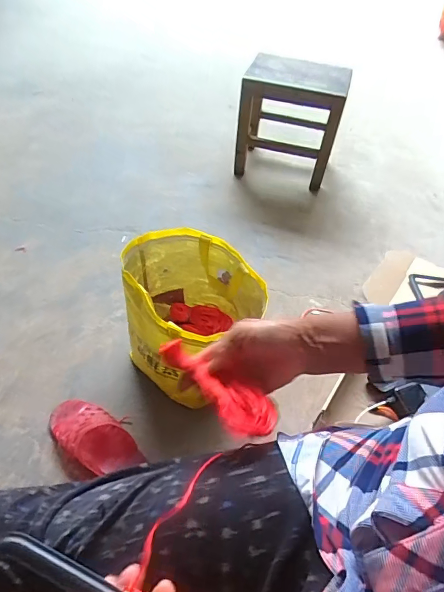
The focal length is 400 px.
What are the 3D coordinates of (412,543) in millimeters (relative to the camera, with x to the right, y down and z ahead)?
(108, 139, 226)

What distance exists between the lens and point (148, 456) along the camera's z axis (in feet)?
2.450

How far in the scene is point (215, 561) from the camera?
1.231 ft

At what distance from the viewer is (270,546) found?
1.152 ft

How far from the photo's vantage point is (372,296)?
3.056ft

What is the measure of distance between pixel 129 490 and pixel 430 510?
33.1 cm

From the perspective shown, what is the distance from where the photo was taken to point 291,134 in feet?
4.229

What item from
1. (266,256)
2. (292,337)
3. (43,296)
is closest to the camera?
(292,337)

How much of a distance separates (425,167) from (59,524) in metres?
1.325

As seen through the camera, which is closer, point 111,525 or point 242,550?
point 242,550

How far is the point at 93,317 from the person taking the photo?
943mm

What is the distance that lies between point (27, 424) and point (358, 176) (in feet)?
3.598

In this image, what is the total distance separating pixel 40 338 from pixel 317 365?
66.3 cm

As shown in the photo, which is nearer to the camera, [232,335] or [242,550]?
[242,550]

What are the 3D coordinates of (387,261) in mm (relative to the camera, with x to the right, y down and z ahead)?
(415, -86, 1009)

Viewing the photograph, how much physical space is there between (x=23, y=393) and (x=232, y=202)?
73.1cm

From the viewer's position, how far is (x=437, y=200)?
118.6 centimetres

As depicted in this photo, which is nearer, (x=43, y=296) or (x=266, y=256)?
(x=43, y=296)

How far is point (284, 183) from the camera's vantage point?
4.134 ft

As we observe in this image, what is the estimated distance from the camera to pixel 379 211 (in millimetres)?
1104

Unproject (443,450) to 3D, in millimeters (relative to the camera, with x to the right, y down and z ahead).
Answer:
(142, 99, 258)

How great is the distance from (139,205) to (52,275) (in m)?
0.351

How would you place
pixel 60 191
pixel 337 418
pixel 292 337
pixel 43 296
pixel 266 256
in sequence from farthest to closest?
pixel 60 191, pixel 266 256, pixel 43 296, pixel 337 418, pixel 292 337
